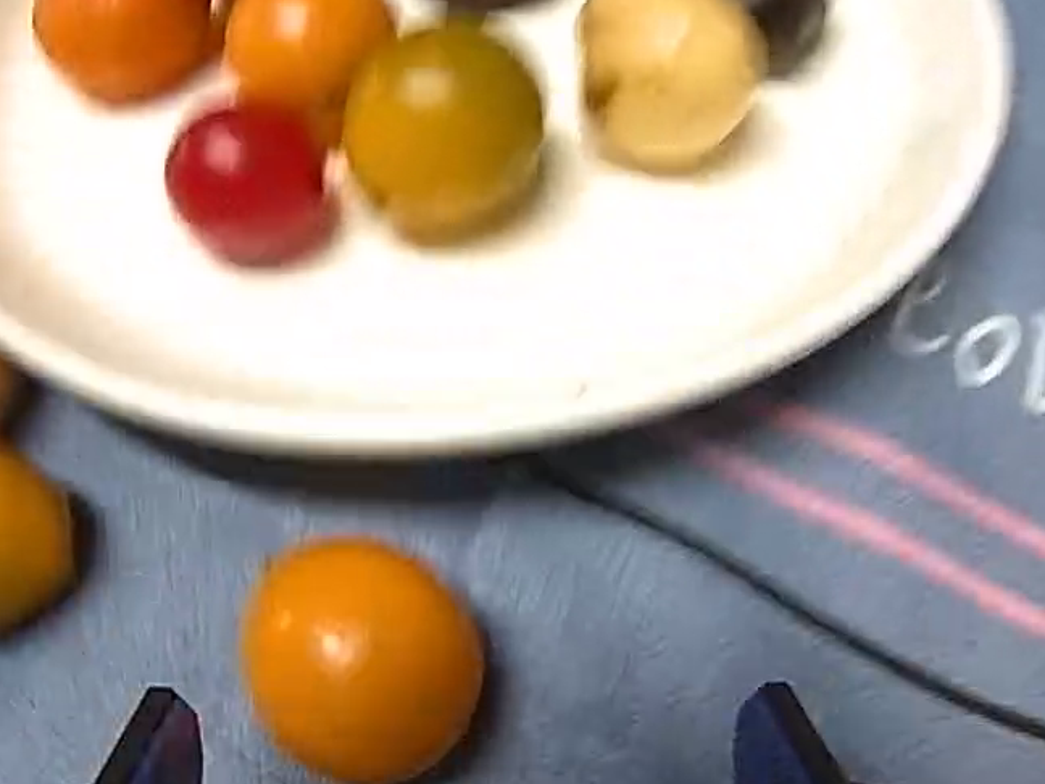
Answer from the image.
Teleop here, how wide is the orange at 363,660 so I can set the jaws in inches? 1.5 inches.
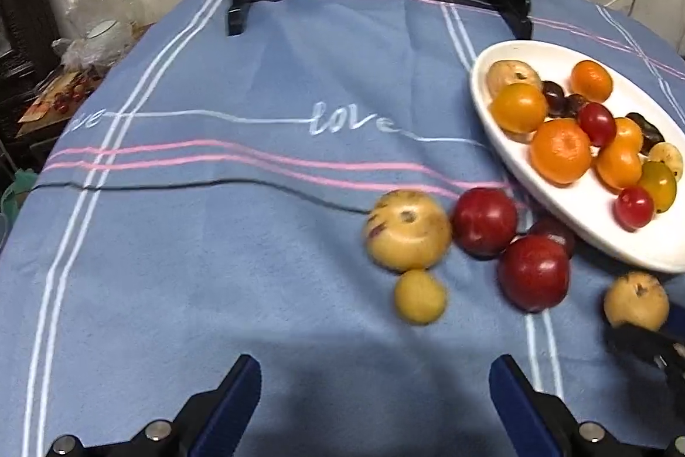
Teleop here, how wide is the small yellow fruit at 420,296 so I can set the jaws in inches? 1.1 inches.
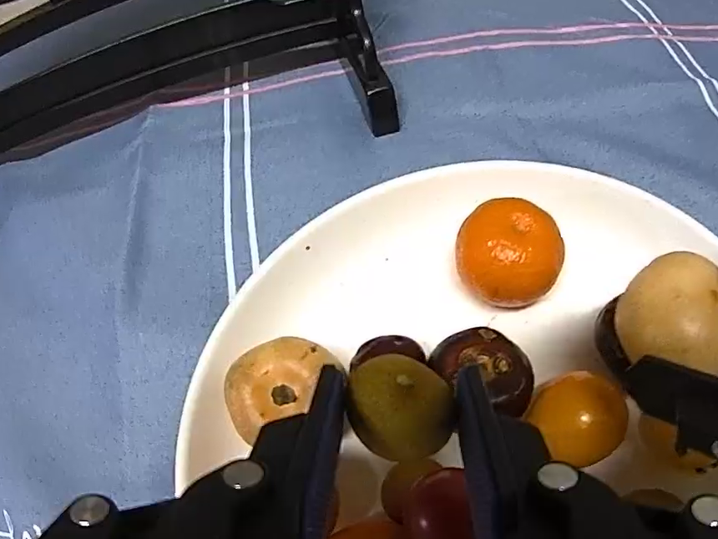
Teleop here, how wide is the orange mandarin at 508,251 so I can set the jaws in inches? 1.8 inches.
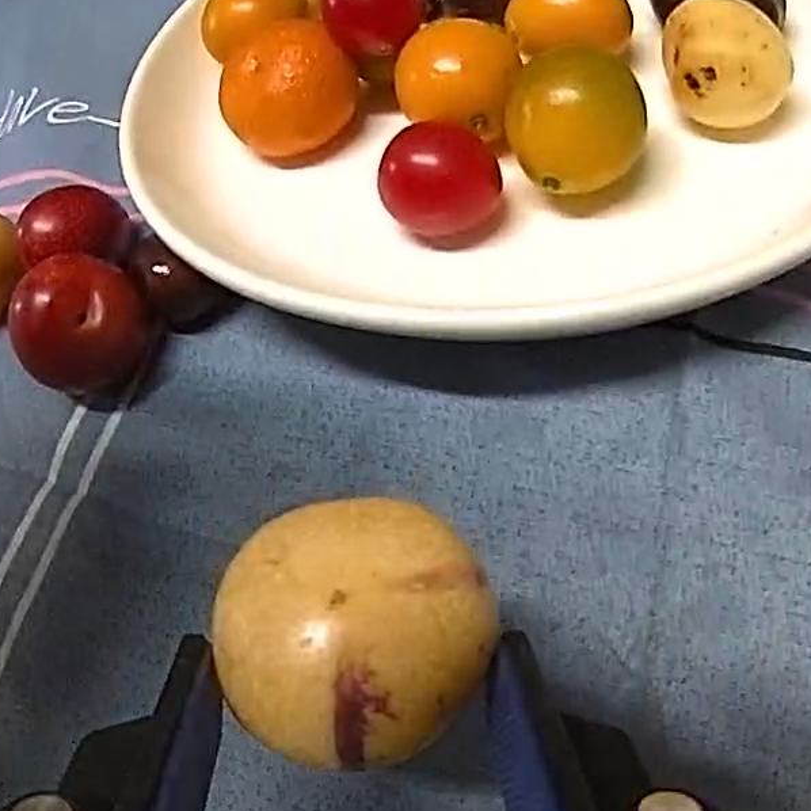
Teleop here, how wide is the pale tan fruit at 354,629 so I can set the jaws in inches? 1.6 inches.
